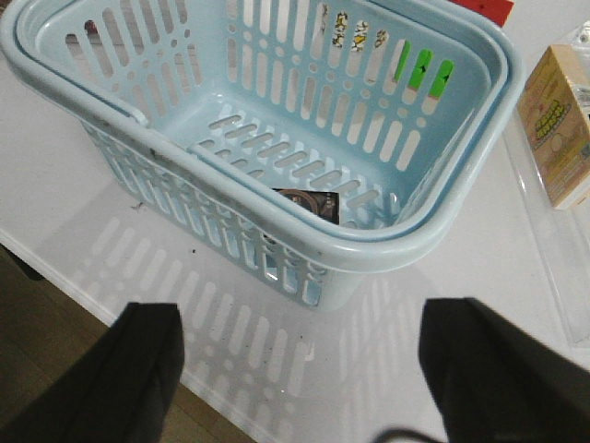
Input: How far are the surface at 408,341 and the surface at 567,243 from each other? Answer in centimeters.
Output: Estimated: 20 cm.
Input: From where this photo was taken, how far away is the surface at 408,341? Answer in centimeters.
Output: About 39 cm from the camera.
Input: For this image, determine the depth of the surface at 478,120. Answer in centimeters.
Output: It's roughly 28 cm from the lens.
